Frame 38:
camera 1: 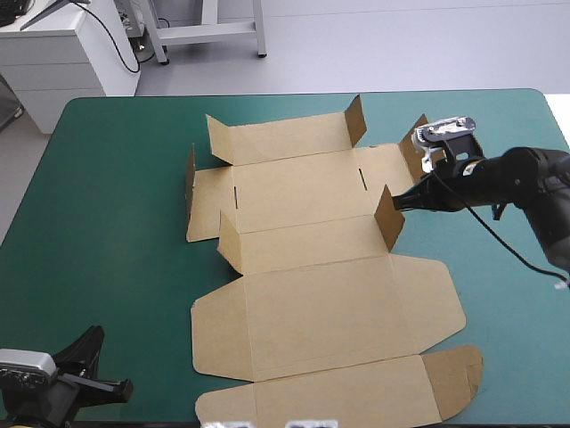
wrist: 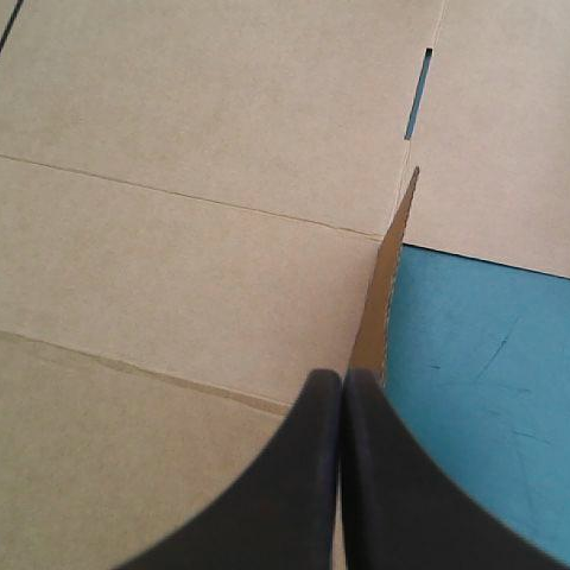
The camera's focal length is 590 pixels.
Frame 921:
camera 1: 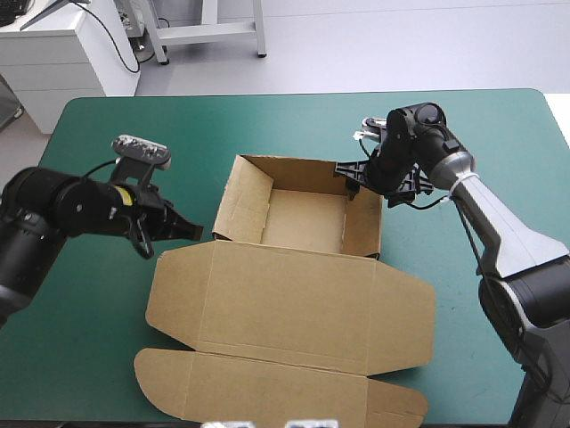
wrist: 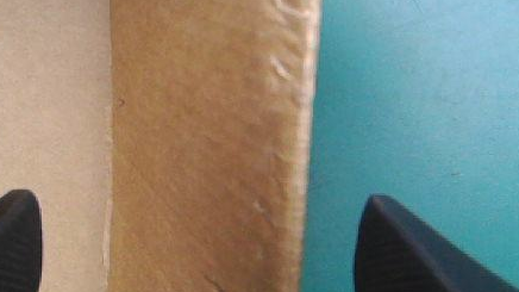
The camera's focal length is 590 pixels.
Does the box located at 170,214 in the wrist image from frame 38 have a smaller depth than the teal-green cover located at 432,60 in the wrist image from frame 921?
no
